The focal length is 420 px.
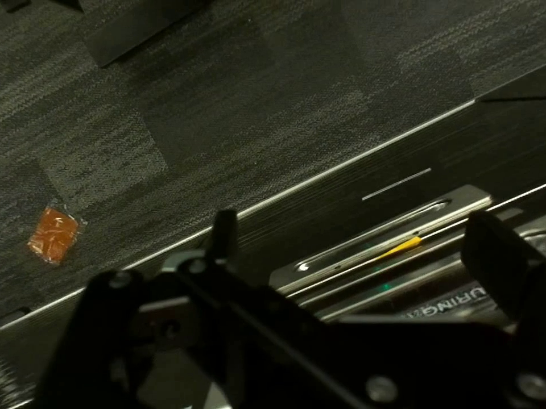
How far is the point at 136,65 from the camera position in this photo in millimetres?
1067

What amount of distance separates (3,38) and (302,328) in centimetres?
130.7

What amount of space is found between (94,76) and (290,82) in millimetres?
506

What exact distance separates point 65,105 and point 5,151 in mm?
217

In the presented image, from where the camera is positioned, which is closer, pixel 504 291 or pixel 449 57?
pixel 504 291

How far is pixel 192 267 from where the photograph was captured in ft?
0.372

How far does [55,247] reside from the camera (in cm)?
117.6

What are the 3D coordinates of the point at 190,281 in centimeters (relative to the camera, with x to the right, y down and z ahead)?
(-2.1, 2.0, 10.8)

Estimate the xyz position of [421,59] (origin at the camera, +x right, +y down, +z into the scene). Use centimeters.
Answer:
(35.5, -34.8, 99.9)

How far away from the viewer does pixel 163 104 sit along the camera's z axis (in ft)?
3.532

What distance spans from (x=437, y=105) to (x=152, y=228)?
796mm

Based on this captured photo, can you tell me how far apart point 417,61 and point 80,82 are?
85.0 cm

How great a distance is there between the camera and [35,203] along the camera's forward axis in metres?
1.158

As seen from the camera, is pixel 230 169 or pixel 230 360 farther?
pixel 230 169

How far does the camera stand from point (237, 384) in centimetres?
9.8

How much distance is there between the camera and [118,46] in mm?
1048

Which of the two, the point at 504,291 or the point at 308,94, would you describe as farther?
the point at 308,94

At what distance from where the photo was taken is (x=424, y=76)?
1.004 metres

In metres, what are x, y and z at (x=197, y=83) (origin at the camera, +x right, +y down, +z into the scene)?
(-0.191, -0.306, 1.060)

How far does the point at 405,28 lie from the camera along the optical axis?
0.992 metres

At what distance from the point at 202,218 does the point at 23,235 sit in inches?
20.52
